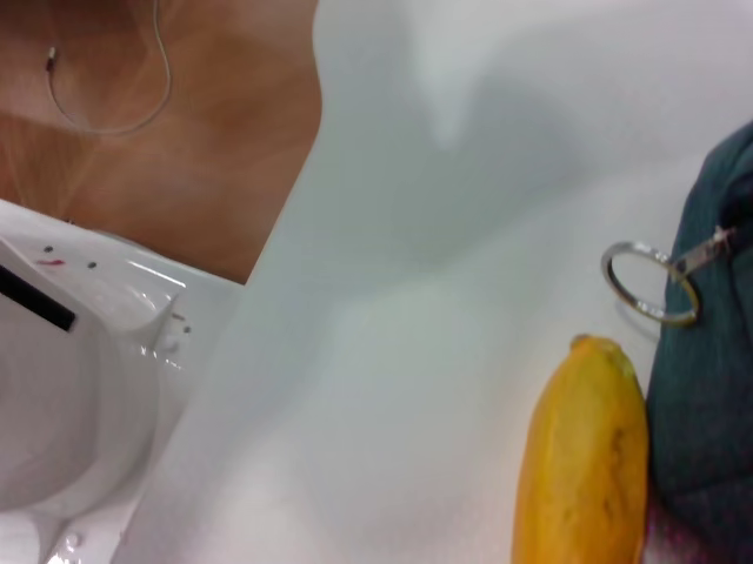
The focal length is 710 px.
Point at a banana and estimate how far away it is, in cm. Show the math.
Location: (582, 460)
Endpoints: (525, 447), (648, 456)
Apparent size = sqrt((648 - 525)**2 + (456 - 447)**2) = 123 px
Real size ~ 3.9 cm
Distance = focal length * real size / apparent size = 710 * 3.9 / 123 = 22.5 cm
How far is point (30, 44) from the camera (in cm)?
140.7
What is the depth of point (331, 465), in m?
0.255
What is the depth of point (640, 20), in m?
0.304
